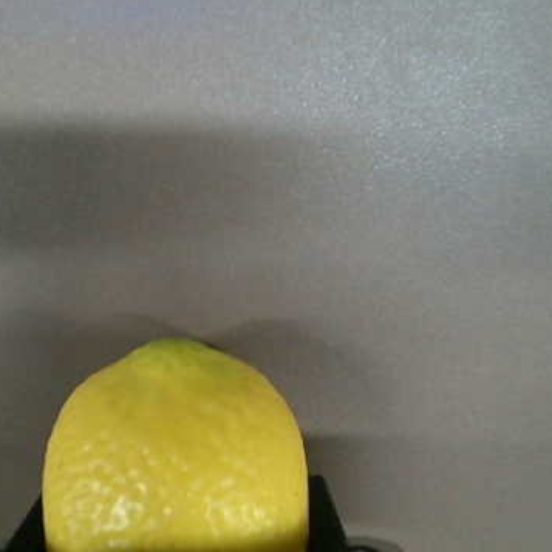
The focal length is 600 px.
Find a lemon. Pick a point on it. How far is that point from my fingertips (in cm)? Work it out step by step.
Where the fingertips would meet: at (188, 500), depth ≈ 16.4 cm
Lemon: at (173, 473), depth ≈ 10.5 cm
Ahead = object depth - fingertip depth = 10.5 - 16.4 = -5.9 cm
Right of the fingertips ≈ 0.1 cm
Down from the fingertips ≈ -2.6 cm
Total distance = √(ahead² + right² + down²) = √((-5.9)² + 0.1² + (-2.6)²) = 6.4 cm
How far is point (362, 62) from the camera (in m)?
0.14
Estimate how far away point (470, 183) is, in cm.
14.2
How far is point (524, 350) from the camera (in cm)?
15.2
